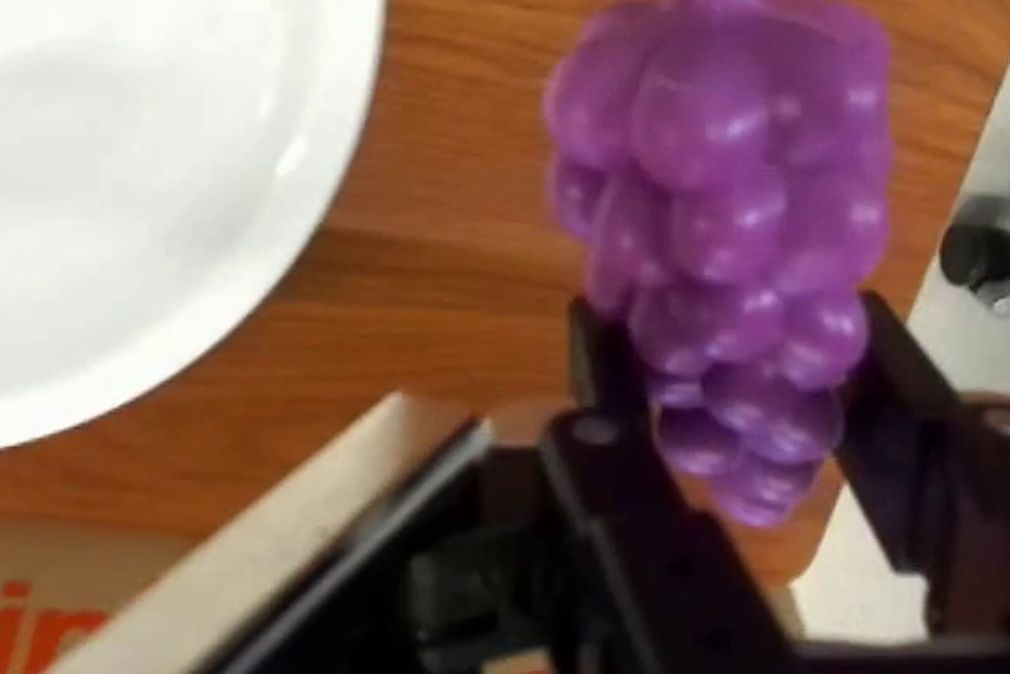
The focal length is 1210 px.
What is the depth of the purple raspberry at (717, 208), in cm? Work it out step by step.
True size ≈ 4.0 cm
Edge pixels: (556, 214), (887, 203)
Size in the image = √((887 − 556)² + (214 − 203)²) = 331 px
Depth = focal length × true size ÷ size in the image = 1210 × 4.0 ÷ 331 = 14.6 cm
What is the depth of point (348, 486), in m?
0.12
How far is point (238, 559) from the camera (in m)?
0.10
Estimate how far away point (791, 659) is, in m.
0.09
